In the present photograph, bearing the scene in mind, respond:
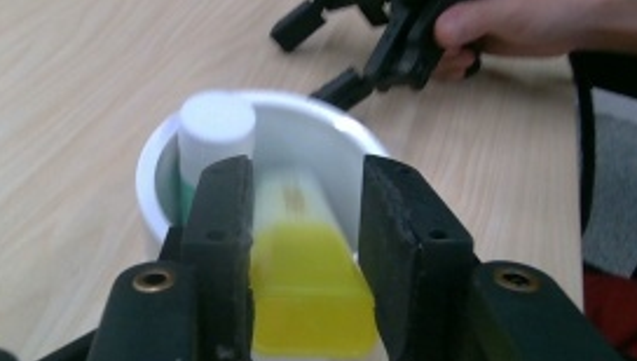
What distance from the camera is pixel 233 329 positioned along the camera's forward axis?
0.245 feet

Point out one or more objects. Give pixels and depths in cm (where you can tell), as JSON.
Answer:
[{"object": "white-capped bottle", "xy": [216, 132], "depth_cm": 15.9}, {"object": "yellow tube", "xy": [305, 277]}]

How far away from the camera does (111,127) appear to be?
295 mm

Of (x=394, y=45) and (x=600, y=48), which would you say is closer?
(x=394, y=45)

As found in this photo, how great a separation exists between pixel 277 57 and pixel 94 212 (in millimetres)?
186

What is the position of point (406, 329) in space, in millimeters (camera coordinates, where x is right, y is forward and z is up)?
(13, 80, -23)

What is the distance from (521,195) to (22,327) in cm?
28.1

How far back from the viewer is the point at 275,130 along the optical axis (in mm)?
197

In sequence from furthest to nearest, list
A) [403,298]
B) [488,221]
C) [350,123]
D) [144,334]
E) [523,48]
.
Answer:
1. [523,48]
2. [488,221]
3. [350,123]
4. [403,298]
5. [144,334]

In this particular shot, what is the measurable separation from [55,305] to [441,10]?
0.857 ft

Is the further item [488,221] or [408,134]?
[408,134]

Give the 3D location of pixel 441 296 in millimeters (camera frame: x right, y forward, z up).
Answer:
(18, 79, -17)

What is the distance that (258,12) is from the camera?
0.416m

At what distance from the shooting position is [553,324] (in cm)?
6.6

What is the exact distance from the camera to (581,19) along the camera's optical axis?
33.0cm

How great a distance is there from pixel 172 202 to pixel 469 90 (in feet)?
0.933

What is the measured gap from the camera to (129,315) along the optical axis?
6.2 cm

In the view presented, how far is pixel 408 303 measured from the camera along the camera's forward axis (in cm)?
7.9
